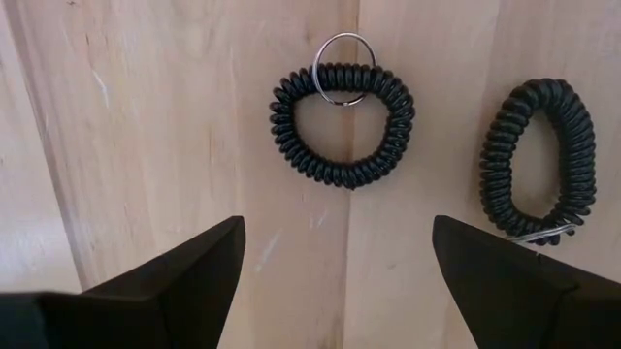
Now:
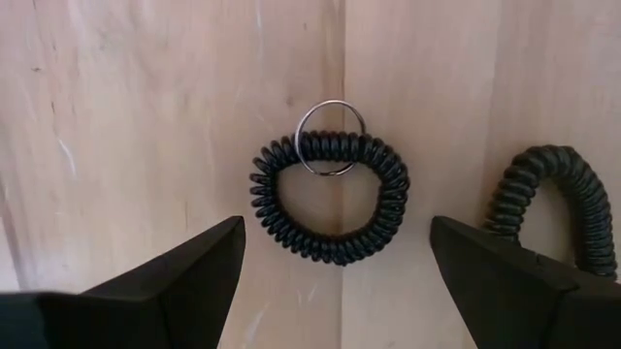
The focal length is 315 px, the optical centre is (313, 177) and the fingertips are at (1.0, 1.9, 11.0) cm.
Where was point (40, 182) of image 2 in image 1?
[76, 111]
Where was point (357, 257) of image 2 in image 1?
[365, 181]
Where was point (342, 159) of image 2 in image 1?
[354, 89]
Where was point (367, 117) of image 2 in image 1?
[377, 51]
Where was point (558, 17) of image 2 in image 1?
out of view
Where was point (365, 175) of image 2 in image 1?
[375, 105]
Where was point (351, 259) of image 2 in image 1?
[360, 183]
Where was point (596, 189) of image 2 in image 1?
[582, 119]
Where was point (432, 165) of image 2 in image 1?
[435, 96]
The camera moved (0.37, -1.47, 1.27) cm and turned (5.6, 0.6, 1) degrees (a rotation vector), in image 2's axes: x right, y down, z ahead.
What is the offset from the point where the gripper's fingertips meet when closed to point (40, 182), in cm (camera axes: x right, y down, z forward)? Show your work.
Match in image 1: (76, 111)
Lens distortion: small
Without the rotation = (76, 111) rotated by (-5.6, -0.6, -1) degrees = (74, 146)
Disparity in y = 146 − 182 = -36 px
Pixels from centre = 146 − 177 = -31 px
Depth = (focal length × move down − pixels from centre × move ahead) / disparity = (315 × (-1.47) − (-31) × 1.27) / (-36) = (-463.05 − (-39.37)) / (-36) = -423.68 / (-36) = 11.8 cm
Right of the camera ≈ -10.4 cm
Down from the camera ≈ 0.2 cm
Offset = (right, down, depth) − fingertips = (-10.4, 0.2, 11.8) − (1.0, 1.9, 11.0) = (-11.4, -1.7, 0.8) cm
Would closing now pinch that exact spot? no
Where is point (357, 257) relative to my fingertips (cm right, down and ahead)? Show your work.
Match in image 1: (365, 181)
Lens distortion: small
Without the rotation = (365, 181) rotated by (-5.6, -0.6, -1) degrees = (362, 211)
Disparity in y = 211 − 257 = -46 px
Pixels from centre = 211 − 177 = 34 px
Depth = (focal length × move down − pixels from centre × move ahead) / disparity = (315 × (-1.47) − 34 × 1.27) / (-46) = (-463.05 − 43.18) / (-46) = -506.23 / (-46) = 11.0 cm
Right of the camera = (x − centre x) × depth / focal length = (357 − 313) × 11.0 / 315 = 1.5 cm
Down from the camera = (y − centre y) × depth / focal length = (257 − 177) × 11.0 / 315 = 2.8 cm
Offset = (right, down, depth) − fingertips = (1.5, 2.8, 11.0) − (1.0, 1.9, 11.0) = (0.5, 0.9, 0.0) cm
Would closing now pinch that exact spot? yes
